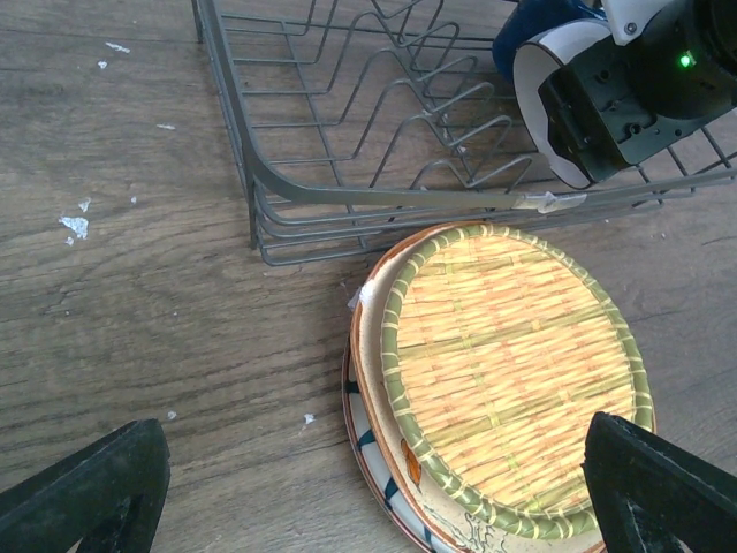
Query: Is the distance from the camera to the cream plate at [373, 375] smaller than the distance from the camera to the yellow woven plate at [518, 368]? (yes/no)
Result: Yes
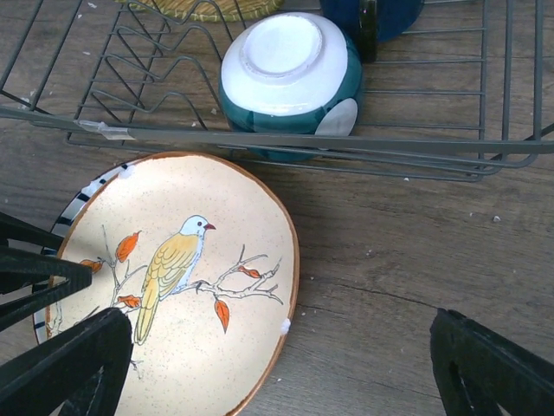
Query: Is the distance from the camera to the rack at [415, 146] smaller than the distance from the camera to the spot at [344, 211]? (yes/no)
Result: Yes
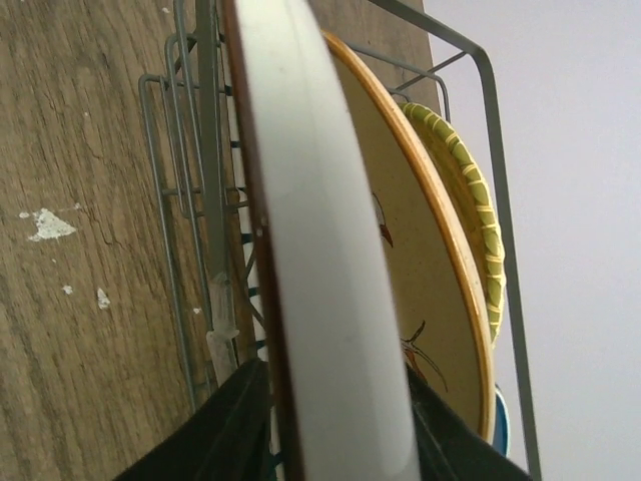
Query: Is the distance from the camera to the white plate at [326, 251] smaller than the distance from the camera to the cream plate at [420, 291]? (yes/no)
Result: Yes
